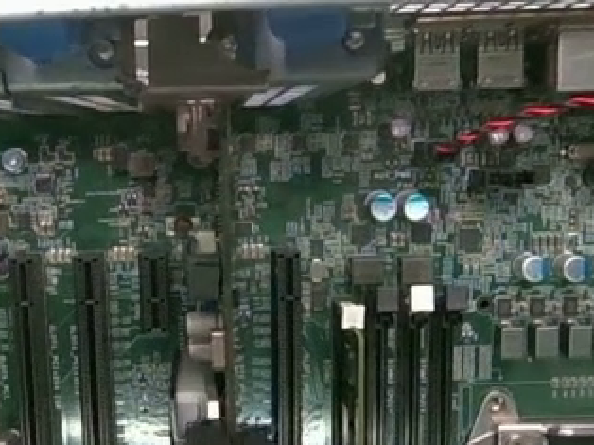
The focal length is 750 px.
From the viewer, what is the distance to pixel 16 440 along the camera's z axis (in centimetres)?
23.1

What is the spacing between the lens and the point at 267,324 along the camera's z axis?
0.778 feet

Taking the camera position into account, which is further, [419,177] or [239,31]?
[419,177]

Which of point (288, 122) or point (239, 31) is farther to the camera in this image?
point (288, 122)

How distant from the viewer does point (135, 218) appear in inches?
9.06

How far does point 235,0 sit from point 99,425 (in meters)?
0.19

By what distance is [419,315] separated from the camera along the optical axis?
0.23 metres

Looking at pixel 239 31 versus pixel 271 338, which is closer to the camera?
pixel 239 31

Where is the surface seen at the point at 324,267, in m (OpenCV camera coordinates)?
(0.008, 0.014, 0.237)

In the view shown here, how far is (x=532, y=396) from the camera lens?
0.25 metres

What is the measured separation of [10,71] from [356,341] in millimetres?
141

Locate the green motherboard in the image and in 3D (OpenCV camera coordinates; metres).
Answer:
(434,243), at (0.042, 0.007, 0.241)

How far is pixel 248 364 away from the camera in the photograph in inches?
9.38

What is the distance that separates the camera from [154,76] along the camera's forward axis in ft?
0.39

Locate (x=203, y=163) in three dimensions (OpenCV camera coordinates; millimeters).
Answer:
(-29, -18, 225)

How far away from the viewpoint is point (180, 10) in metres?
0.08

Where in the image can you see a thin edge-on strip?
(229, 281)

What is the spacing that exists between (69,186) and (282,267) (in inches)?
2.81

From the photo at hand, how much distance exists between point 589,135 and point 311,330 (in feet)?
0.34

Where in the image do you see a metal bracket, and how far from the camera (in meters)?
(188, 57), 0.120 meters
